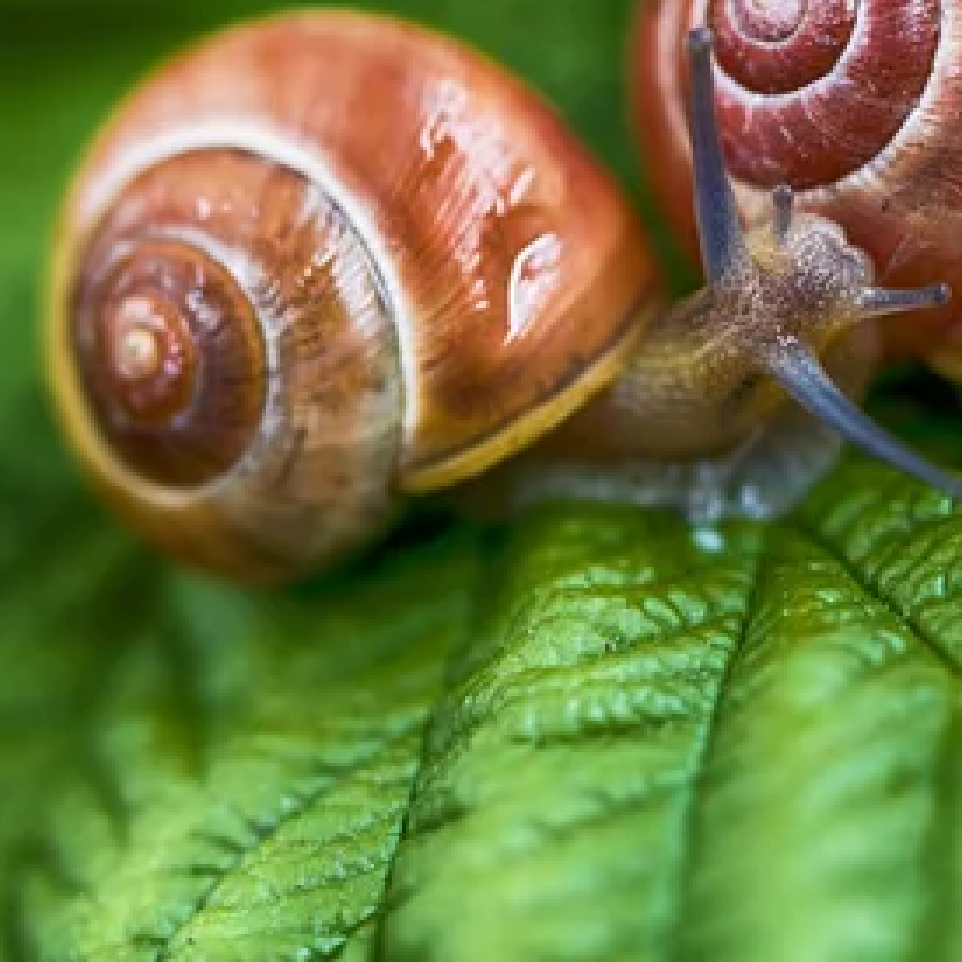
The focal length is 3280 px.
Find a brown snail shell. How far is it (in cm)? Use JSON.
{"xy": [327, 285], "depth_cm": 9.2}
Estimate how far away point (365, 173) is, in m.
0.09
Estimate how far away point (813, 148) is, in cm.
9.2
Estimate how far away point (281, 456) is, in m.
0.09
